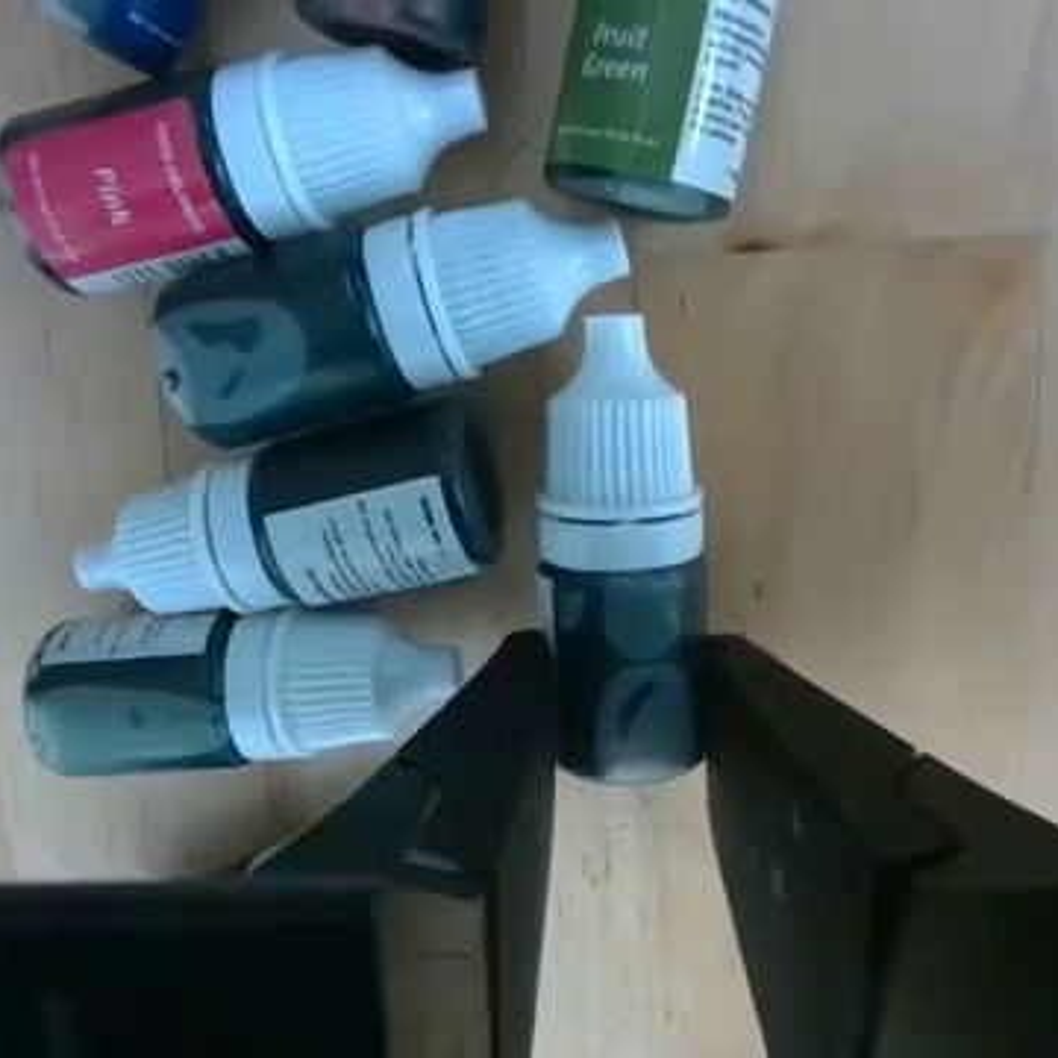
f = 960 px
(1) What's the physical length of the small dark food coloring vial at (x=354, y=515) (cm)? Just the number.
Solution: 4.9
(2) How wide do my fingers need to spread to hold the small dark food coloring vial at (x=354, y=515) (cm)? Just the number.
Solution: 1.7
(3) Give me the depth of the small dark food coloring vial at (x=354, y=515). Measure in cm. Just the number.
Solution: 9.7
